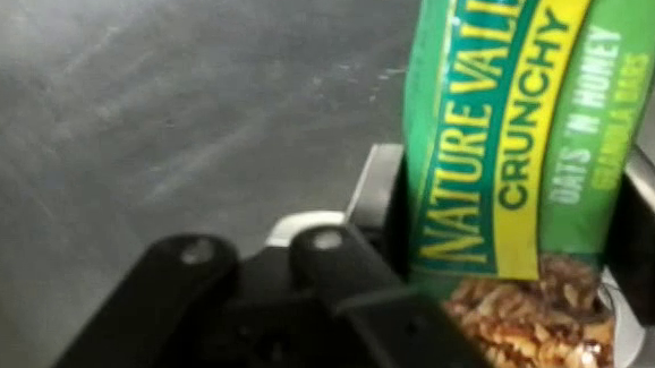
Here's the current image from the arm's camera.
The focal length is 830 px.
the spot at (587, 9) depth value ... 12.2 centimeters.
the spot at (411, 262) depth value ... 14.8 centimeters.
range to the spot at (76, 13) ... 28.6 centimeters.
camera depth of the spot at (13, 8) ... 28.7 centimeters.
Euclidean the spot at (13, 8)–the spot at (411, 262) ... 20.1 centimeters.
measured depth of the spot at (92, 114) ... 30.5 centimeters.
